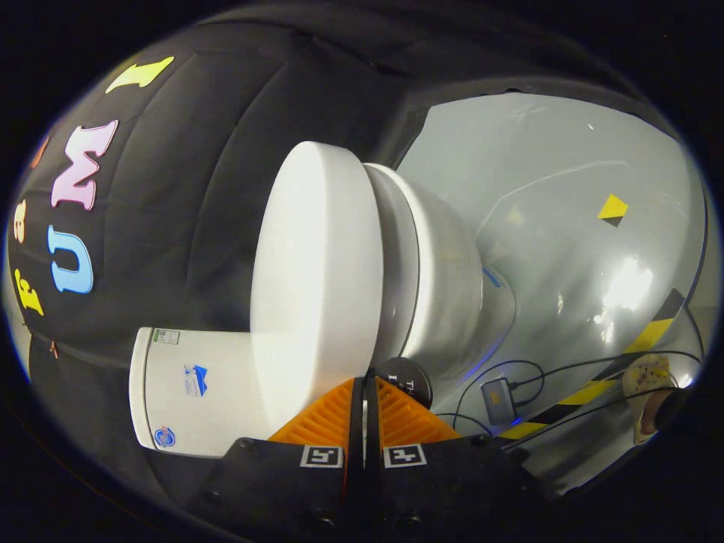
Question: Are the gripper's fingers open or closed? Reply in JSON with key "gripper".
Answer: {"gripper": "closed"}

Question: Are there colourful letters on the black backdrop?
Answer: Yes, there are.

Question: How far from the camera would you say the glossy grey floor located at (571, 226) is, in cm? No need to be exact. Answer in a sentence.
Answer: The depth of the glossy grey floor located at (571, 226) is 28 cm.

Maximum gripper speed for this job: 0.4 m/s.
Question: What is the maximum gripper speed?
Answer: The maximum gripper speed is 0.4 m/s.

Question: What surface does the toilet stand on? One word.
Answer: Floor

